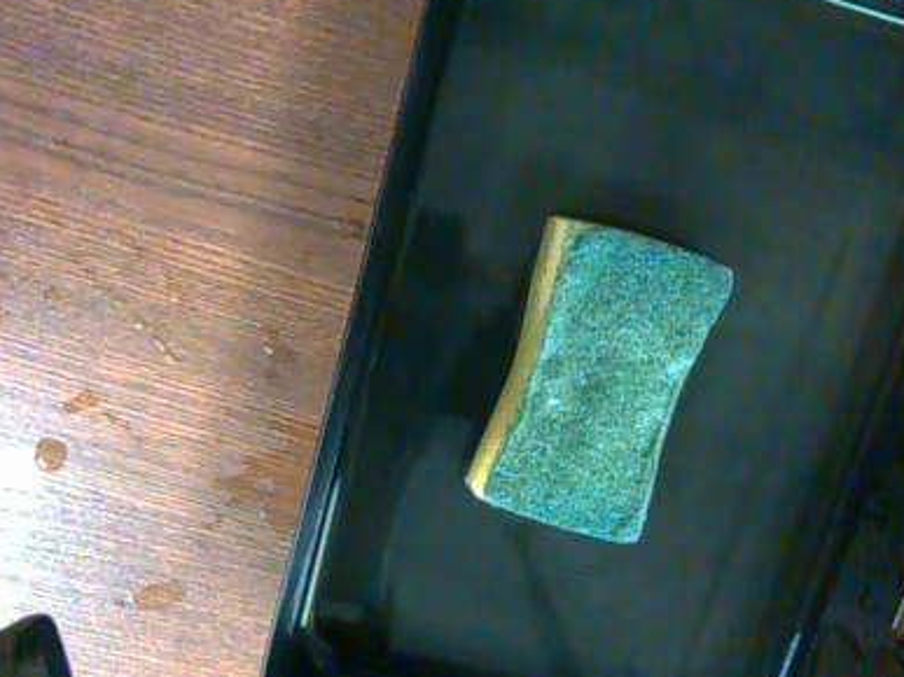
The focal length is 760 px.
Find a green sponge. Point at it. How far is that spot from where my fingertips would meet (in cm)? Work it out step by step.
Where the fingertips would meet: at (439, 654), depth ≈ 9.5 cm
Green sponge: at (627, 295), depth ≈ 23.1 cm
Forward = object depth − fingertip depth = 23.1 − 9.5 = 13.6 cm
Right of the fingertips ≈ 5.6 cm
Down from the fingertips ≈ -6.1 cm
Total distance = √(forward² + right² + down²) = √(13.6² + 5.6² + (-6.1)²) = 15.9 cm
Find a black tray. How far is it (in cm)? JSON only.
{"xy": [821, 129], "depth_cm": 24.7}
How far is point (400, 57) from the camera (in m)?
0.240
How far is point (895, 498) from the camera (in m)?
0.256
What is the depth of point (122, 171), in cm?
24.4
